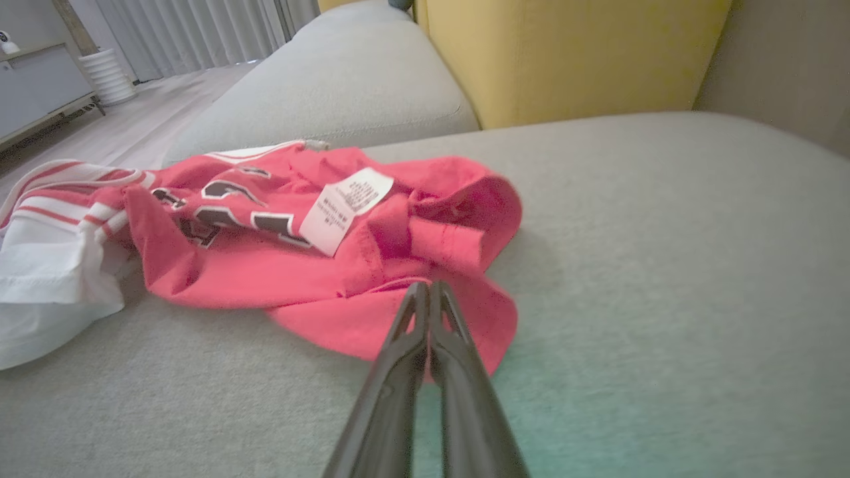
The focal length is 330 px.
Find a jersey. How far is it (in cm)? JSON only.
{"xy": [208, 214], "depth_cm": 20.4}
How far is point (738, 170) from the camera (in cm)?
24.9
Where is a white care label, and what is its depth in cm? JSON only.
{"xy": [349, 196], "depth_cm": 18.0}
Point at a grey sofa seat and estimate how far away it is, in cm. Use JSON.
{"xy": [671, 267], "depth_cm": 18.0}
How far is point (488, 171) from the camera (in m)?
0.17
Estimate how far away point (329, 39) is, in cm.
101.3
